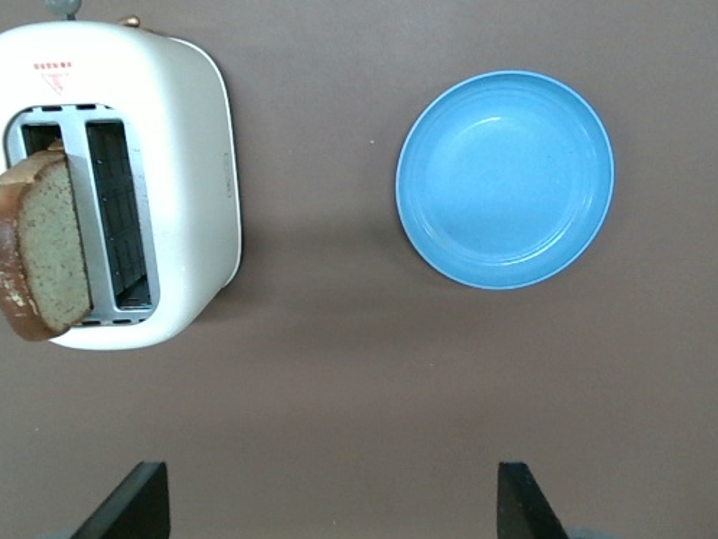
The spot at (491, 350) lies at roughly 57.2cm from the camera.
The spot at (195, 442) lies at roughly 60.5cm from the camera.
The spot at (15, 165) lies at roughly 36.9cm from the camera.
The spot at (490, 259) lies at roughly 53.8cm from the camera.
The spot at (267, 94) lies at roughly 50.4cm from the camera.
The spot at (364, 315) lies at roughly 56.2cm from the camera.
